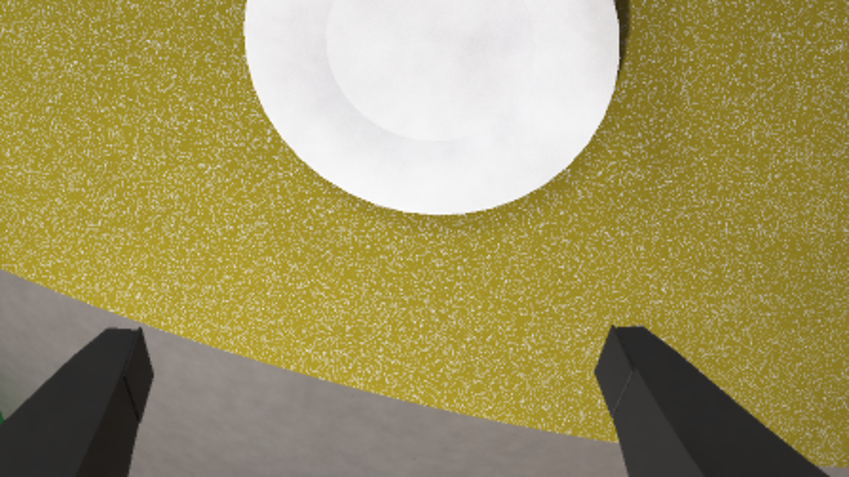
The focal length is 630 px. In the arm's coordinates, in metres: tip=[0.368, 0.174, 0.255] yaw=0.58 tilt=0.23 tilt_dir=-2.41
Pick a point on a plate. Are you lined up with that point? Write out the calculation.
Plate: pixel (432, 37)
Spot straight below the gripper: (450, 47)
Error right in the picture: about -0.009 m
Error up in the picture: about 0.005 m
Picture right, in the arm's axes = (cos(yaw), sin(yaw)) = (cos(0.58), sin(0.58)) = (0.836, 0.548)
Picture up, in the arm's axes = (-sin(yaw), cos(yaw)) = (-0.548, 0.836)
Move = error right * picture right + error up * picture up = -0.009 * (0.836, 0.548) + 0.005 * (-0.548, 0.836) = (-0.010, -0.001) m
Target = tip + move = (0.368, 0.174) + (-0.010, -0.001) = (0.358, 0.173) m
Length of the move = sqrt((-0.010)^2 + (-0.001)^2) = 0.010 m
Lined up (within 0.02 m)? 0.010 < 0.02, so yes
